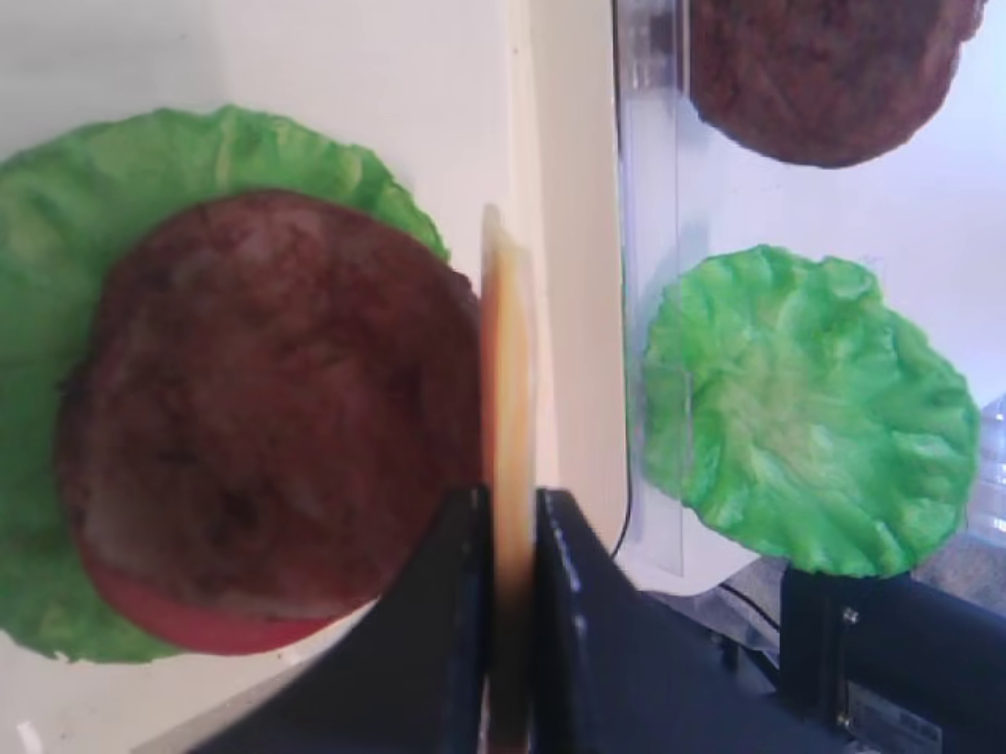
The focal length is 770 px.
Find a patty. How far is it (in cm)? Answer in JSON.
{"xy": [268, 432], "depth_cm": 15.2}
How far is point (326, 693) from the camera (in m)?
0.066
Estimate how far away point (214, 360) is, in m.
0.144
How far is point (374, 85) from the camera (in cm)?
19.7
